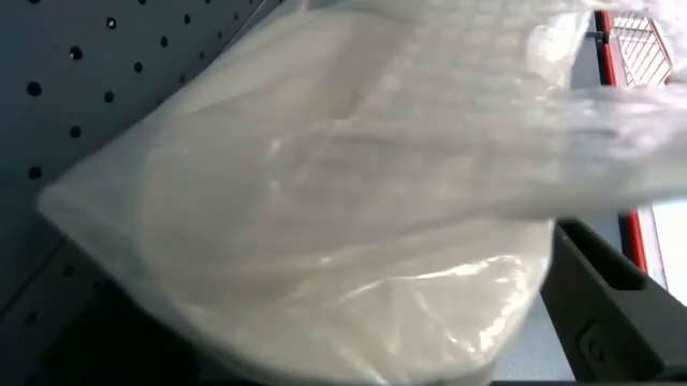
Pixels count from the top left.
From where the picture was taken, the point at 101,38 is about 17.9 centimeters away.
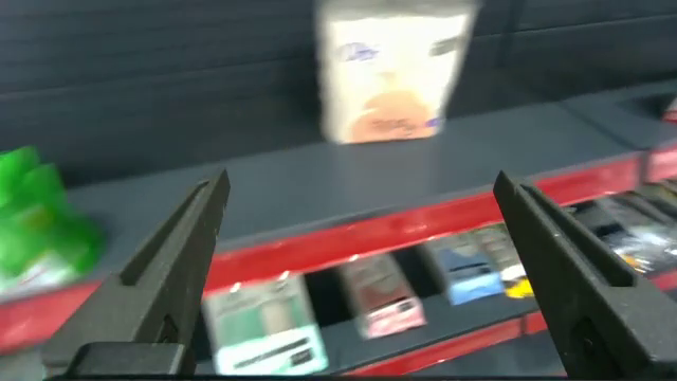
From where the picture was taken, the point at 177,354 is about 6.4 centimeters away.
